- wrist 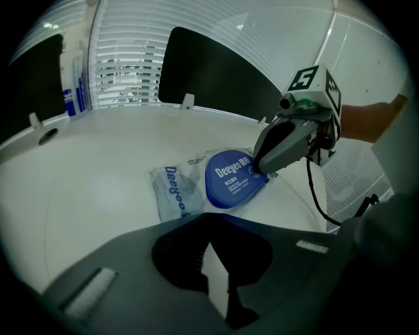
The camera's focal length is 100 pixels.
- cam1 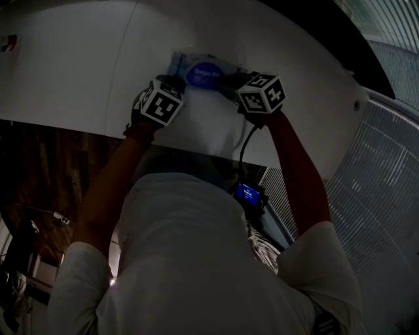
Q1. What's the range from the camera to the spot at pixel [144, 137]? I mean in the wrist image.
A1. 6.6 inches

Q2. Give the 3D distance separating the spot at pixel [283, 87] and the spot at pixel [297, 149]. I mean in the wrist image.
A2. 28.3 inches

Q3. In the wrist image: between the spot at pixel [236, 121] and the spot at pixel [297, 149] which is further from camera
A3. the spot at pixel [236, 121]

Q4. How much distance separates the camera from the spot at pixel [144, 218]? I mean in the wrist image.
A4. 3.5 inches

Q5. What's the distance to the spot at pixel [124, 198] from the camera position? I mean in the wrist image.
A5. 3.6 inches

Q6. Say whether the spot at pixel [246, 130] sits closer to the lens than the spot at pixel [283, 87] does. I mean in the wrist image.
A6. yes

